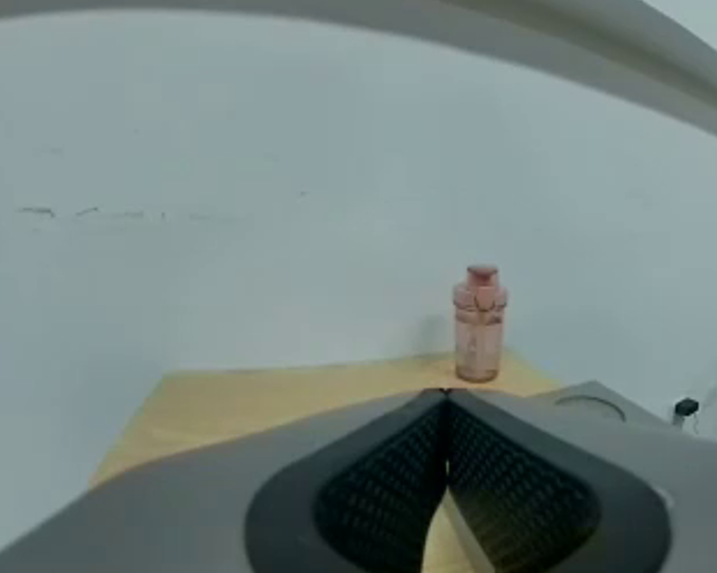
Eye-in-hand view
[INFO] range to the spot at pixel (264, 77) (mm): 526
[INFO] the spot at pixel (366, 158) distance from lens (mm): 572
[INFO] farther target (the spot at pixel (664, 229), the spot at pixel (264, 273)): spot at pixel (664, 229)
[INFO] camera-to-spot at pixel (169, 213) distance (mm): 546
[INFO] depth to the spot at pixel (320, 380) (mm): 578
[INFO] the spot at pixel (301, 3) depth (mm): 508
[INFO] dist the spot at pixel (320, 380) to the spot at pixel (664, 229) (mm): 947
